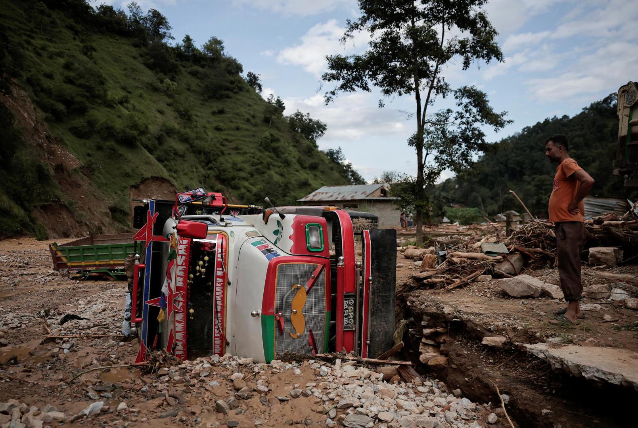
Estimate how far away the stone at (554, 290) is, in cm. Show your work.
Opposite edges: (541, 288), (563, 294)
Actual size ≈ 27.8 cm
Apparent size = √((563 - 541)² + (294 - 288)²) = 23 px
Focal length ≈ 390 px
Distance = focal length · actual size / apparent size = 390 · 27.8 / 23 = 471.4 cm
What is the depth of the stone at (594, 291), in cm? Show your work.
Opposite edges: (583, 291), (610, 291)
Actual size ≈ 33.1 cm
Apparent size = 610 - 583 = 27 px
Distance = focal length · actual size / apparent size = 390 · 33.1 / 27 = 478.1 cm
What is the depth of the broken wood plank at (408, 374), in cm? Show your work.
Opposite edges: (397, 368), (422, 381)
Actual size ≈ 29.6 cm
Apparent size = √((422 - 397)² + (381 - 368)²) = 28 px
Distance = focal length · actual size / apparent size = 390 · 29.6 / 28 = 412.3 cm
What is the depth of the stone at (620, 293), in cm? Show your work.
Opposite edges: (609, 294), (629, 294)
Actual size ≈ 22.7 cm
Apparent size = 629 - 609 = 20 px
Distance = focal length · actual size / apparent size = 390 · 22.7 / 20 = 442.6 cm
